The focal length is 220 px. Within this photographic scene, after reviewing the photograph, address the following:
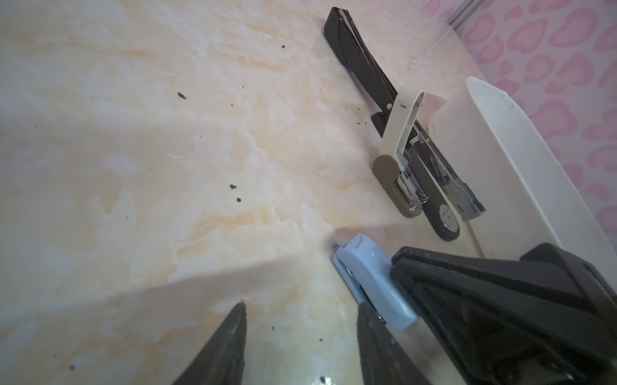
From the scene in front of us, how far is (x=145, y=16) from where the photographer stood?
17.0 cm

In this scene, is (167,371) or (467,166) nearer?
(167,371)

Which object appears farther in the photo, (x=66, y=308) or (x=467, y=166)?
(x=467, y=166)

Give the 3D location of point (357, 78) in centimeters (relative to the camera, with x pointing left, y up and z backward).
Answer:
(-7.3, 13.7, -27.7)

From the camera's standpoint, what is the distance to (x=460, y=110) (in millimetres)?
254

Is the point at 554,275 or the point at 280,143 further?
the point at 280,143

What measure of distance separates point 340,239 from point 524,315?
0.332 ft

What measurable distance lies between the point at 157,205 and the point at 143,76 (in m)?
0.090

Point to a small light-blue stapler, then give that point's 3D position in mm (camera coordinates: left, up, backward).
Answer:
(370, 280), at (-44, -52, -136)

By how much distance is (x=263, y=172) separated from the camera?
6.34 inches

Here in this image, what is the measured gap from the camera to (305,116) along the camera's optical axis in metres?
0.205

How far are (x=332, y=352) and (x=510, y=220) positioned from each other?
0.217m

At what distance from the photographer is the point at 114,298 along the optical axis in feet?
0.326

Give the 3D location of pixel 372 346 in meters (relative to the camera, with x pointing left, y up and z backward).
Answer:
(-0.025, -0.051, -0.075)

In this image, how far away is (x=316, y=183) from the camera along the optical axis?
17.9 centimetres

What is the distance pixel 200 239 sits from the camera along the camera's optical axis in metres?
0.125

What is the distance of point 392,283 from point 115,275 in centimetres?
14.9

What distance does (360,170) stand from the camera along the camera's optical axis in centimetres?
21.0

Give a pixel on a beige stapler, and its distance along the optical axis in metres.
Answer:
[400,133], 0.184 metres
